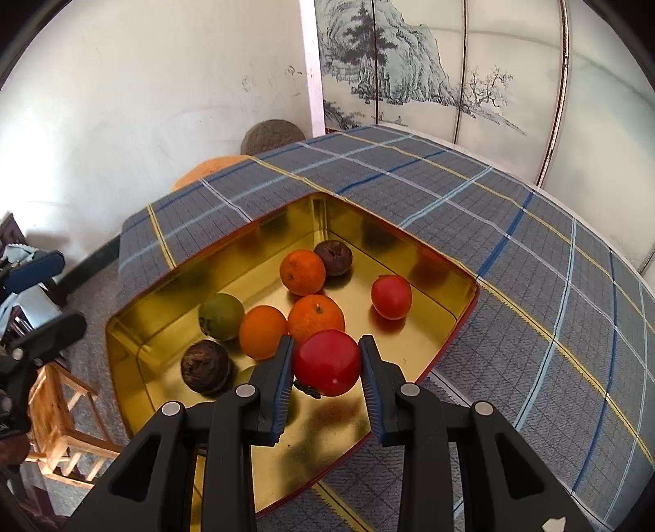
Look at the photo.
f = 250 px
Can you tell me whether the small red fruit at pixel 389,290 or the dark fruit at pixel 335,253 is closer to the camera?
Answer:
I'd say the small red fruit.
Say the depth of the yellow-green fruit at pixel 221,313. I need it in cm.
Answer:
About 16.9 cm from the camera.
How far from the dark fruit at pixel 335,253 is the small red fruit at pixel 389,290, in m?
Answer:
roughly 0.060 m
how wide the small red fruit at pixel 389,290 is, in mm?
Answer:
Probably around 30 mm.
